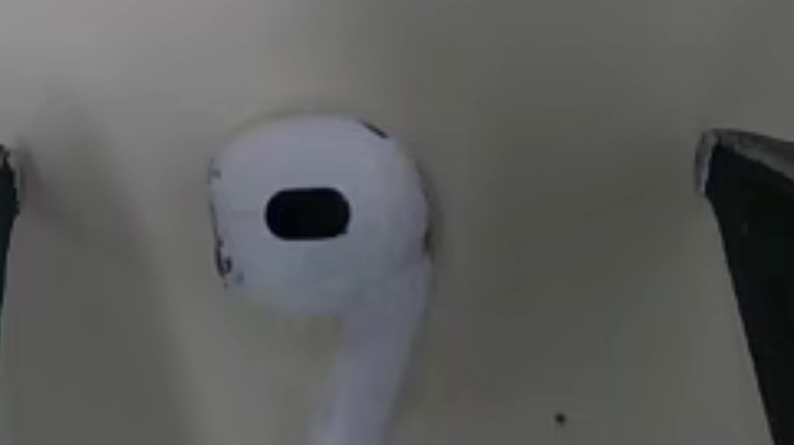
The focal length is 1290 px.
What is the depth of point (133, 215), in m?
0.102
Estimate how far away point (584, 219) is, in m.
0.100
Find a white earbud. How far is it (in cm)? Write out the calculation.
Location: (317, 199)
Endpoints: (242, 291), (429, 291)
Span in the image = 429 - 242 = 187 px
True span ≈ 1.5 cm
Distance from the camera = focal length · true span / span in the image = 1290 · 1.5 / 187 = 10.3 cm
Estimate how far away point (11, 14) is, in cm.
9.9
